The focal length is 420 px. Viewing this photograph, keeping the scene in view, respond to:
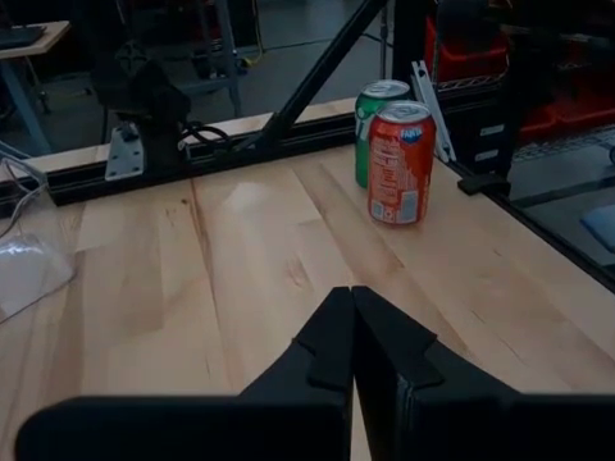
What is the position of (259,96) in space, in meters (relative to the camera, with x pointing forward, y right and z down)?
(3.274, -0.380, -1.054)

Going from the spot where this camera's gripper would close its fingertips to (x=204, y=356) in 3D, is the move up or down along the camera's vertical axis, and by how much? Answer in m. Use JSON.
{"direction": "down", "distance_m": 0.083}

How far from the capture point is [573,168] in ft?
7.162

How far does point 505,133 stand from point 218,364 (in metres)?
0.618

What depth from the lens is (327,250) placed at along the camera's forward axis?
0.438 meters

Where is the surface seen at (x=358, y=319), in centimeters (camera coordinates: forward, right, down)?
(8.5, 1.0, 1.8)

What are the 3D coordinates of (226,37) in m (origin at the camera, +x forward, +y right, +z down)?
(2.991, -0.588, -1.390)

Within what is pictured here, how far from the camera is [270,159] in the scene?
23.97 inches

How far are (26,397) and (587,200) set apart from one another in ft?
7.446

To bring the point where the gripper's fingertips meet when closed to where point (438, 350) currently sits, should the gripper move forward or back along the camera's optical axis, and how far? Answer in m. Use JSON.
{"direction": "back", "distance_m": 0.039}

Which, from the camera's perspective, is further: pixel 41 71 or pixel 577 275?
pixel 41 71

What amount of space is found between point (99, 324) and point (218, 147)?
0.324 metres

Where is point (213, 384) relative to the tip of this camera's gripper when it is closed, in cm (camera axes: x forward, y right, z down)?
(20.8, -8.3, 9.9)

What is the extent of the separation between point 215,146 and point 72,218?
0.218 meters

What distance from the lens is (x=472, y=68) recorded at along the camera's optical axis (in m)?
1.519

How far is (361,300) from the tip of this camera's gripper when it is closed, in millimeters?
16

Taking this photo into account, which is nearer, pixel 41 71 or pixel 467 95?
pixel 467 95

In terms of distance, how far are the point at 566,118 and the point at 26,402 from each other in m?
2.155

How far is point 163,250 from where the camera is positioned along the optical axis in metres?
0.458

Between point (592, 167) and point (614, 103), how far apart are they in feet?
1.183

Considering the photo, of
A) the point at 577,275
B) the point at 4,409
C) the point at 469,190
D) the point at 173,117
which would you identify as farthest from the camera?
the point at 173,117

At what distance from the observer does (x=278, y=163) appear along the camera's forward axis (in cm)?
60.2

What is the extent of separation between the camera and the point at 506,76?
71.0 centimetres

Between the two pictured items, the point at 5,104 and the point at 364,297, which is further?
the point at 5,104

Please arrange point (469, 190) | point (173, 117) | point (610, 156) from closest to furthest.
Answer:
point (469, 190), point (173, 117), point (610, 156)

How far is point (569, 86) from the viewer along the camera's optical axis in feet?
6.338

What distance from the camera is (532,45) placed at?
65.7cm
